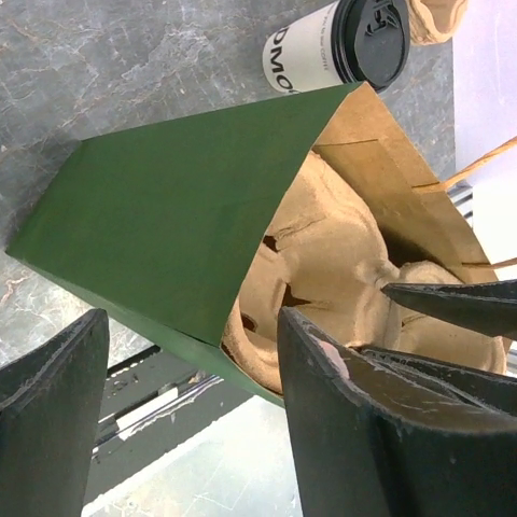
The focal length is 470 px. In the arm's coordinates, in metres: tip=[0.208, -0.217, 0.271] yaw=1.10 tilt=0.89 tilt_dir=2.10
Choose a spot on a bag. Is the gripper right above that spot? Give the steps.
Bag: pixel (143, 231)
Going straight down, the gripper lands at: (183, 314)
Gap right in the image ~ 0.013 m (measured parallel to the ground, though from here the point appears left of the landing spot)
Gap up in the image ~ 0.022 m
Image right, in the arm's axes = (cos(yaw), sin(yaw)) = (cos(1.10), sin(1.10)) = (0.454, 0.891)
Image up, in the arm's axes = (-sin(yaw), cos(yaw)) = (-0.891, 0.454)
Move = gap right * image right + gap up * image up = 0.013 * (0.454, 0.891) + 0.022 * (-0.891, 0.454) = (-0.014, 0.022) m
Target = tip + move = (0.208, -0.217) + (-0.014, 0.022) = (0.194, -0.195) m
Length of the move = sqrt((-0.014)**2 + 0.022**2) = 0.026 m
Lined up (within 0.02 m)? 0.026 >= 0.02, so no
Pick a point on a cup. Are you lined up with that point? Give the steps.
Cup: pixel (343, 45)
Going straight down, the gripper lands at: (183, 314)
Gap right in the image ~ 0.247 m
Gap up in the image ~ 0.152 m
Image right, in the arm's axes = (cos(yaw), sin(yaw)) = (cos(1.10), sin(1.10)) = (0.454, 0.891)
Image up, in the arm's axes = (-sin(yaw), cos(yaw)) = (-0.891, 0.454)
Move = gap right * image right + gap up * image up = 0.247 * (0.454, 0.891) + 0.152 * (-0.891, 0.454) = (-0.023, 0.289) m
Target = tip + move = (0.208, -0.217) + (-0.023, 0.289) = (0.185, 0.072) m
Length of the move = sqrt((-0.023)**2 + 0.289**2) = 0.290 m
Lined up (within 0.02 m)? 0.290 >= 0.02, so no
